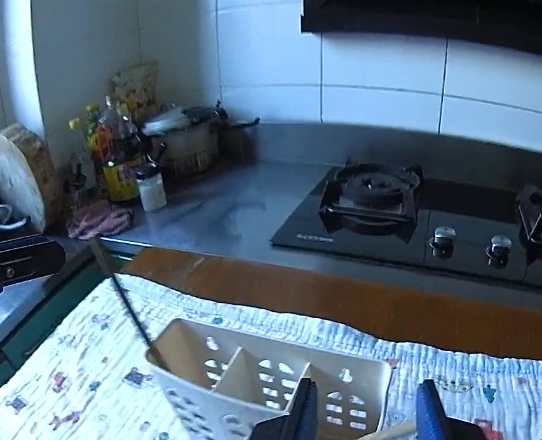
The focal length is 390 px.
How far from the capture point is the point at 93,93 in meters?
1.10

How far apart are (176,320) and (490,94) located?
0.91 metres

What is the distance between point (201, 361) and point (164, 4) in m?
1.20

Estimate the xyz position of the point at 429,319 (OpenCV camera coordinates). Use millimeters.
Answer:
(218, 136, 496)

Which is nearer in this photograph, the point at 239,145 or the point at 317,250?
the point at 317,250

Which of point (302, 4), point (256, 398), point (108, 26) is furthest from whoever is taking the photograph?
point (108, 26)

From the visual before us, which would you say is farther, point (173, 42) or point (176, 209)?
point (173, 42)

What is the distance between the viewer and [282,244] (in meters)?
0.74

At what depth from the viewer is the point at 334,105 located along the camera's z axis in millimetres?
1059

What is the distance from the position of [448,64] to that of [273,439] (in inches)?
39.55

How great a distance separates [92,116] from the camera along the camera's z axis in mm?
1016

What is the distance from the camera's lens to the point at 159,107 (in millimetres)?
1288

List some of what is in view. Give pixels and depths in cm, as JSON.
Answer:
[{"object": "stove", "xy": [460, 235], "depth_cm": 71.0}]

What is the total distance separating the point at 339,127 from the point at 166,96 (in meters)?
0.62

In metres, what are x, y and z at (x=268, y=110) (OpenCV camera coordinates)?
(-0.018, -0.328, 1.151)

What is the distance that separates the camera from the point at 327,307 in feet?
1.78

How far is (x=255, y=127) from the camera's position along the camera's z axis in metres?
1.17

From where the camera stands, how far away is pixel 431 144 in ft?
3.14
